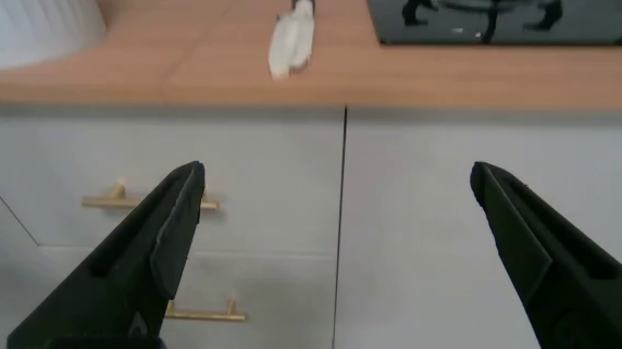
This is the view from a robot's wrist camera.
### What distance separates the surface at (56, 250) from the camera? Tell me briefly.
Relative to the camera, the surface at (56, 250) sits at a depth of 50.9 centimetres.

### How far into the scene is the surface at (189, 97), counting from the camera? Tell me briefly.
The range from the camera to the surface at (189, 97) is 31.7 centimetres.

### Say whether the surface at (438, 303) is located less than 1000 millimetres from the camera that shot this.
Yes.

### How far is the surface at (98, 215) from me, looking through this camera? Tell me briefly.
The distance from the camera to the surface at (98, 215) is 44.7 centimetres.

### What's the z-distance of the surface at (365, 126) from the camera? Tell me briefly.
The distance from the camera to the surface at (365, 126) is 33.9 centimetres.

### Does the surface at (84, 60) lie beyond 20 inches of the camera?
No.

